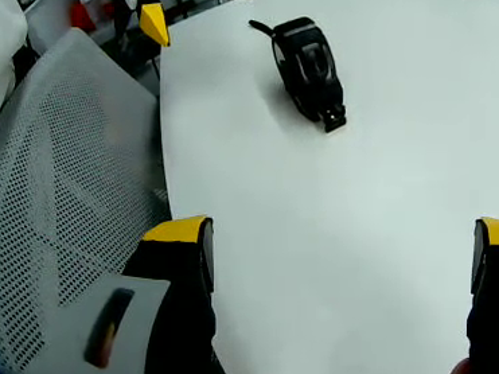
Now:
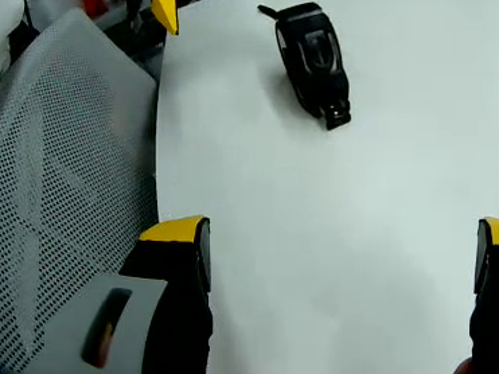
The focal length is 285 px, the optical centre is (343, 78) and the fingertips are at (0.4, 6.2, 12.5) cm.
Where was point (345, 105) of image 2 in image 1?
[340, 109]
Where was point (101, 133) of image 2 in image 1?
[108, 149]
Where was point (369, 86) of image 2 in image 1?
[362, 93]
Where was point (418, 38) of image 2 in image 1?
[404, 45]
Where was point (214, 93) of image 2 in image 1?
[213, 103]
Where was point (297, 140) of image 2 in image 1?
[297, 145]
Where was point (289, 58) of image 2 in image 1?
[287, 69]
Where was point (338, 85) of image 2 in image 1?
[333, 91]
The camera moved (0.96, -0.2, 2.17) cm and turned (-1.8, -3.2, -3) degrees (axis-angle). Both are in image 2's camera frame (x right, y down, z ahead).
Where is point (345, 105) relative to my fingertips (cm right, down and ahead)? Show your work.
In image 1: (340, 109)
Lens distortion: small
Without the rotation = (340, 109) rotated by (1.8, 3.2, 3) degrees = (355, 100)
Disparity in x = 355 − 345 = 10 px
Pixels from centre = 355 − 343 = 12 px
Depth = (focal length × move right − pixels from centre × move ahead) / disparity = (285 × 0.96 − 12 × 2.17) / 10 = (273.6 − 26.04) / 10 = 247.56 / 10 = 24.8 cm
Right of the camera = (x − centre x) × depth / focal length = (345 − 343) × 24.8 / 285 = 0.2 cm
Down from the camera = (y − centre y) × depth / focal length = (105 − 78) × 24.8 / 285 = 2.3 cm
From the fingertips = (right, down, depth) − fingertips = (0.2, 2.3, 24.8) − (0.4, 6.2, 12.5) = (-0.2, -3.9, 12.3) cm
Between the fingers? no
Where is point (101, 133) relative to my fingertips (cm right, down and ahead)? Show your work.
In image 1: (108, 149)
Lens distortion: too large to triangulate
Depth by eye ≈ 20.0 cm
Right of the camera ≈ -23.7 cm
Down from the camera ≈ 5.4 cm
From the fingertips = (right, down, depth) − fingertips = (-23.7, 5.4, 20.0) − (0.4, 6.2, 12.5) = (-24.1, -0.8, 7.5) cm
Between the fingers? no
